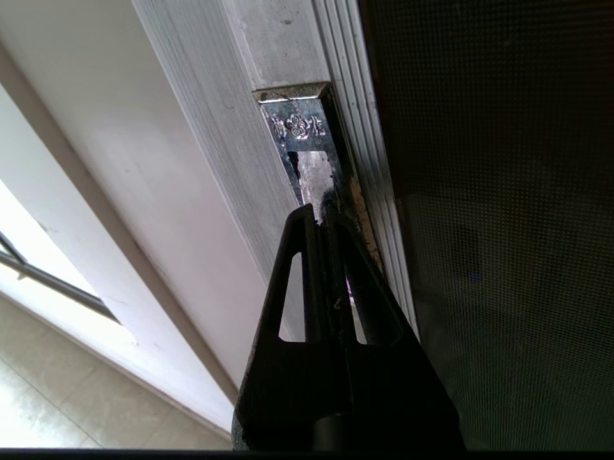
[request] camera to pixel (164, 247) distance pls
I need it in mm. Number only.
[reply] 787
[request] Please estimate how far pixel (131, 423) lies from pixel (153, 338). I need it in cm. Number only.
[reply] 84.6
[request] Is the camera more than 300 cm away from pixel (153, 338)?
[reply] No.
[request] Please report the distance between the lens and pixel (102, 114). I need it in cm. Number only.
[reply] 58.9
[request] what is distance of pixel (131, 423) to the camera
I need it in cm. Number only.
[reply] 178.1
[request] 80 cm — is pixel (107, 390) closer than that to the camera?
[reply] No.
